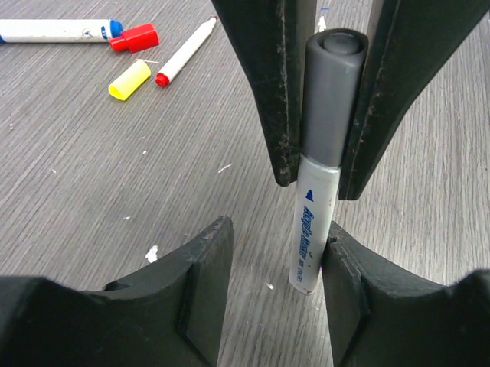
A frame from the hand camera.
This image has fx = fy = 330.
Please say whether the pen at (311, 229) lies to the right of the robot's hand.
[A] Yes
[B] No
A
